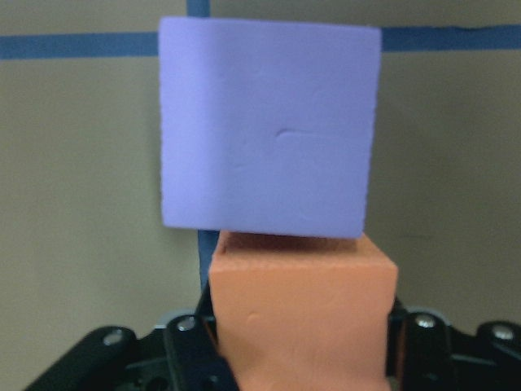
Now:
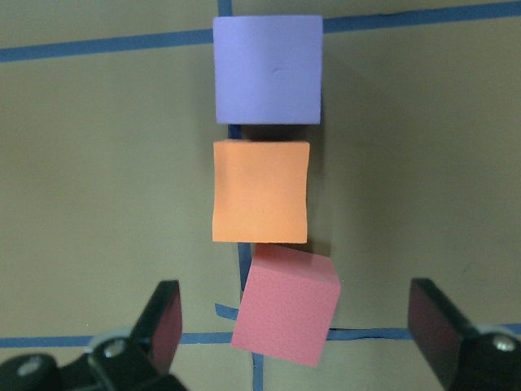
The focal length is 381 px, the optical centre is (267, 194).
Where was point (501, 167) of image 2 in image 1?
out of view
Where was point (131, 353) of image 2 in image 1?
on the gripper
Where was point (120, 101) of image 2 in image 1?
[21, 140]
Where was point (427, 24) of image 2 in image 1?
out of view
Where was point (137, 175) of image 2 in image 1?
[50, 256]
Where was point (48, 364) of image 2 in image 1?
on the gripper
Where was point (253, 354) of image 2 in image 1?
out of view
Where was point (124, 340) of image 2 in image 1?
on the gripper
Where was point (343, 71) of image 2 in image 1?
[388, 115]
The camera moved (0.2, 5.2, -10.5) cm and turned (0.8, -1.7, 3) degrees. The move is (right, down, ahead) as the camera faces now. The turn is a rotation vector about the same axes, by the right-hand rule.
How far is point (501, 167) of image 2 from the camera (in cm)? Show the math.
Match in image 1: out of view, so can't triangulate
Estimated depth ≈ 27.4 cm
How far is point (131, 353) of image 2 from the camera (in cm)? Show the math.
Match in image 1: it moves with the camera, so can't triangulate
Estimated depth ≈ 9.5 cm
